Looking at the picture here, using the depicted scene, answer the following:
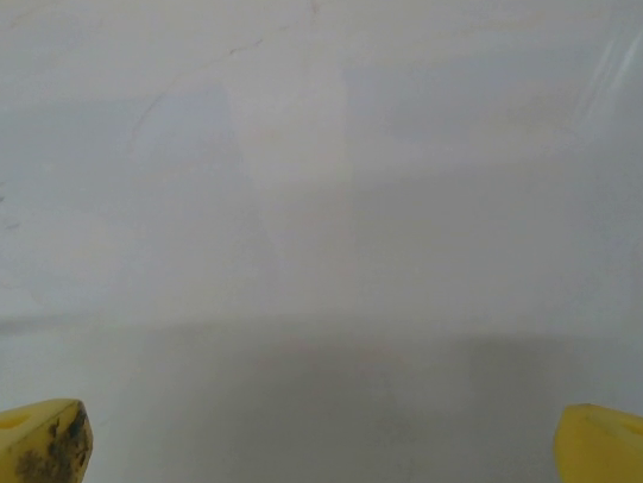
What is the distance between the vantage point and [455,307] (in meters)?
0.165

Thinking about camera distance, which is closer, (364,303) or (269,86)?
(364,303)

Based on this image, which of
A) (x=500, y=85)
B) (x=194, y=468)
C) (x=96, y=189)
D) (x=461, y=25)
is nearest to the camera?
(x=194, y=468)

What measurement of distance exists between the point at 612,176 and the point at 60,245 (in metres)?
0.237

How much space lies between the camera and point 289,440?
0.141 m

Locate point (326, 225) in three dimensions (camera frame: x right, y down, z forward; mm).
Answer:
(2, -7, 193)

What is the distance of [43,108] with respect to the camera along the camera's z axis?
26.7 centimetres

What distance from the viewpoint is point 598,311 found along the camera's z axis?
15.9 cm

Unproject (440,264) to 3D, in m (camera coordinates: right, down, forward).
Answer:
(0.045, 0.009, 0.177)

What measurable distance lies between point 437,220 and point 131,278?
12.6cm

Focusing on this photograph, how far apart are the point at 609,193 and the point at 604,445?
14.3cm

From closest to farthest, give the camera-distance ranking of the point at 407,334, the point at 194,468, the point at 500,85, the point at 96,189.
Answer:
the point at 194,468 → the point at 407,334 → the point at 96,189 → the point at 500,85

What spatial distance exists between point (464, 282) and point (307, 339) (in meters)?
0.061

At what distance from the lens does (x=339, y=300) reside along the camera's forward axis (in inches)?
6.72

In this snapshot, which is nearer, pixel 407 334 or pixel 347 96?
pixel 407 334

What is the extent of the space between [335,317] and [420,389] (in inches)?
1.51

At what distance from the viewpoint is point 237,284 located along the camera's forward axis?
0.587 ft

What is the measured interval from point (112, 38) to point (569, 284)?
308 mm

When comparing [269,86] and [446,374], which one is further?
[269,86]

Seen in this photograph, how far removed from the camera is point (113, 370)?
6.35 inches

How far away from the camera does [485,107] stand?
231 mm

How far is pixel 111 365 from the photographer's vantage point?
162mm

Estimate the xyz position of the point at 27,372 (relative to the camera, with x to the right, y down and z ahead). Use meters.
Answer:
(-0.106, 0.047, 0.164)
